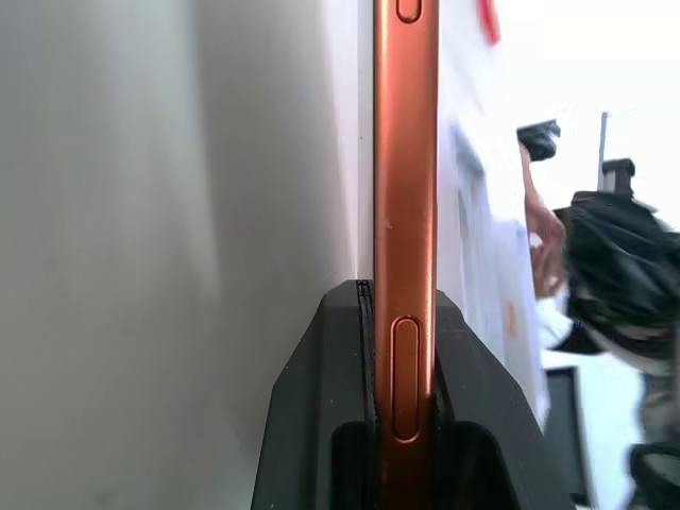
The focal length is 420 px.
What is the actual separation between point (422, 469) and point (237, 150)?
3.02 inches

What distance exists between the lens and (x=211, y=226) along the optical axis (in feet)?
0.291

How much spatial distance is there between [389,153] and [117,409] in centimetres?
6.1

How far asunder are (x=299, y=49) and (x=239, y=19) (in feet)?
0.083

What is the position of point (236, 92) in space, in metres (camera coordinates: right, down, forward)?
(-0.025, -0.040, 0.101)

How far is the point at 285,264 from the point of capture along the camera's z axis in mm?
103

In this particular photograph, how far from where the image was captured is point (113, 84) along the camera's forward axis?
75 mm

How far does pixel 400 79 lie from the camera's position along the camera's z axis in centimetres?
6.5

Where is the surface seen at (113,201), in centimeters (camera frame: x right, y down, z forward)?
(-4.0, -1.0, 7.2)

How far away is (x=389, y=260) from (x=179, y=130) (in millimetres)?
54

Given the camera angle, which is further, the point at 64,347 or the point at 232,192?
the point at 232,192

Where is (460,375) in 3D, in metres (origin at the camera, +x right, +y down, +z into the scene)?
(0.019, 0.019, 0.065)

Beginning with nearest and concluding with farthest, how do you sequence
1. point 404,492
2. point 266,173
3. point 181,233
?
point 404,492
point 181,233
point 266,173

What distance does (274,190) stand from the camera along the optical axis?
10.6 centimetres

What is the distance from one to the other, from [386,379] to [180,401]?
4.0 cm

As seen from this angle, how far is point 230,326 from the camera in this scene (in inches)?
3.46

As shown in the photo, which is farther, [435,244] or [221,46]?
[221,46]

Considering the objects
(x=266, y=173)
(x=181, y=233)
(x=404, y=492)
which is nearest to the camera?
(x=404, y=492)

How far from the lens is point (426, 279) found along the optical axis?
0.206 ft

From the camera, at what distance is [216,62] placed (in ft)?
0.318

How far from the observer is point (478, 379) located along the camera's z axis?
0.211 feet

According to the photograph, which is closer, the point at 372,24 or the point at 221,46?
the point at 372,24

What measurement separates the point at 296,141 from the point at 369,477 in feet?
0.290
